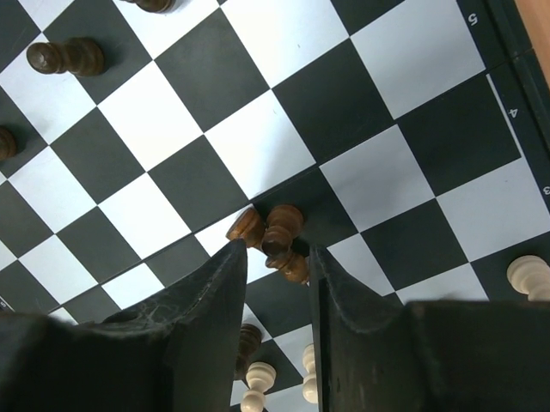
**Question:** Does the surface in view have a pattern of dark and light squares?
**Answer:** Yes, the surface is covered in dark and light squares.

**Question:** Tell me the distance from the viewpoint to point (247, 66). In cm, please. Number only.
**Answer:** 14.6

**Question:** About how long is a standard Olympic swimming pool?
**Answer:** 50 metres

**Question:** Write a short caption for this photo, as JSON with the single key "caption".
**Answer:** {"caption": "A black gripper reaching over a chessboard with brown and cream pieces"}

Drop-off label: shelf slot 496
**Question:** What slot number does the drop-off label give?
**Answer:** The drop-off label gives slot number 496.

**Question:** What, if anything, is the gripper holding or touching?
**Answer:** The gripper's fingers are around or just above some brown chess pieces, but it isn't clear whether they are touching them.

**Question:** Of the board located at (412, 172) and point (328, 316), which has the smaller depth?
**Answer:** point (328, 316)

